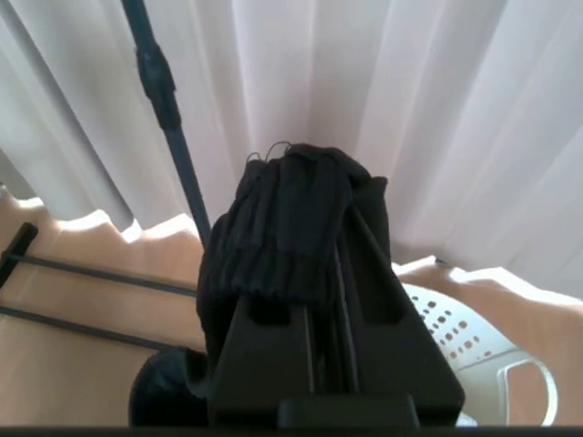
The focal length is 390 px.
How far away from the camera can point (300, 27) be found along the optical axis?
0.638 meters

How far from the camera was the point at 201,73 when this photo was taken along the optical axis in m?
0.760

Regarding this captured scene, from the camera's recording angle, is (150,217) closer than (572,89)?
No

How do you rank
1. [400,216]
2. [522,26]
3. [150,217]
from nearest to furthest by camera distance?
1. [522,26]
2. [400,216]
3. [150,217]

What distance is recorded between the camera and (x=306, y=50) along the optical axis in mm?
670

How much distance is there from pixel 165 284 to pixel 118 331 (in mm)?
176

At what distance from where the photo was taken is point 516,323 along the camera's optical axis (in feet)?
3.584

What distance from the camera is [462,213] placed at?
89.5 centimetres

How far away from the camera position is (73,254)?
1.199 m

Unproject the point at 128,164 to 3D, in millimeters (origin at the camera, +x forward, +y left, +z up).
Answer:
(985, 411, 136)

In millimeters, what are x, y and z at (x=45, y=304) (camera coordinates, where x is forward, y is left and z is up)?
(1105, 702, -244)

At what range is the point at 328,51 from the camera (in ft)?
2.125

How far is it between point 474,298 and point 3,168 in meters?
1.429

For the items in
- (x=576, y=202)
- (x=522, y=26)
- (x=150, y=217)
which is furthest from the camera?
(x=150, y=217)

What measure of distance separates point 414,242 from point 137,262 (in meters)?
0.801

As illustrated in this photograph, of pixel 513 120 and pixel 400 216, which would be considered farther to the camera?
pixel 400 216

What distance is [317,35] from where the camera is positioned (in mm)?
637

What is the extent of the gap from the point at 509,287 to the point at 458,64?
77.9 centimetres

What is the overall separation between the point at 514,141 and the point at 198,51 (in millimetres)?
588

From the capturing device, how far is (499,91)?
24.74 inches

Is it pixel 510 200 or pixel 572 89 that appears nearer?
pixel 572 89

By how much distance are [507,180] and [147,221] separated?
0.945 m

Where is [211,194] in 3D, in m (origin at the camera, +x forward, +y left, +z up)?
(1.069, 0.216, 0.065)
